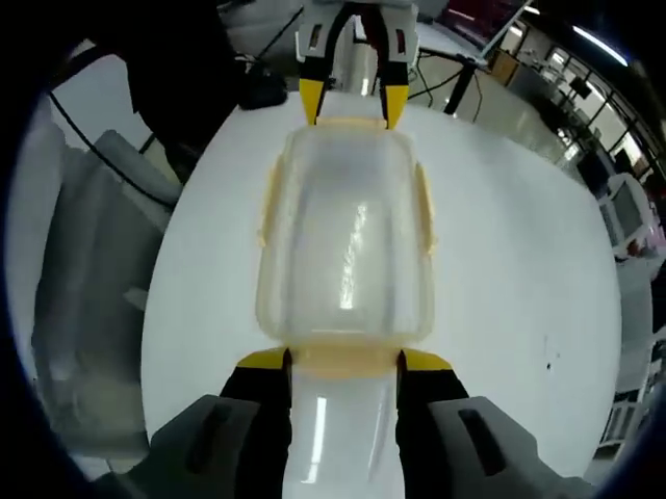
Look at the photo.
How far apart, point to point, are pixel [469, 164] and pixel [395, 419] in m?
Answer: 0.389
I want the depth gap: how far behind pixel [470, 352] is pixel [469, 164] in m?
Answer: 0.107
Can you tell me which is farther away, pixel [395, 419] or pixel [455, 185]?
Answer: pixel [455, 185]
